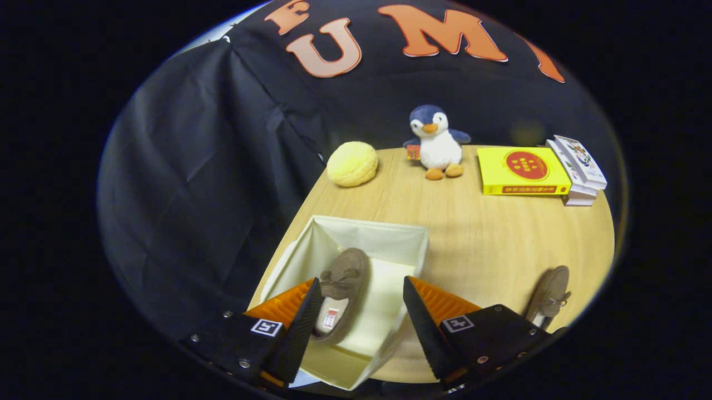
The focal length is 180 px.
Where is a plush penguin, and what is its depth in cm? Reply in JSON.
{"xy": [436, 141], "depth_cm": 41.2}
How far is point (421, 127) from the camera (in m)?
0.388
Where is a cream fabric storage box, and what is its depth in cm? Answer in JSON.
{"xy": [384, 236], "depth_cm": 25.8}
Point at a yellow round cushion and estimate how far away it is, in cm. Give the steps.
Location: (352, 163)
Opposite edges: (327, 164), (377, 164)
Size in the image = 377 - 327 = 50 px
Physical size ~ 14.9 cm
Distance from the camera = focal length * physical size / size in the image = 180 * 14.9 / 50 = 53.6 cm
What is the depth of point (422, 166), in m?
0.527
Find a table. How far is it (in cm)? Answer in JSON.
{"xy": [473, 233], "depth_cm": 33.5}
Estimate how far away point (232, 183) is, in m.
0.649
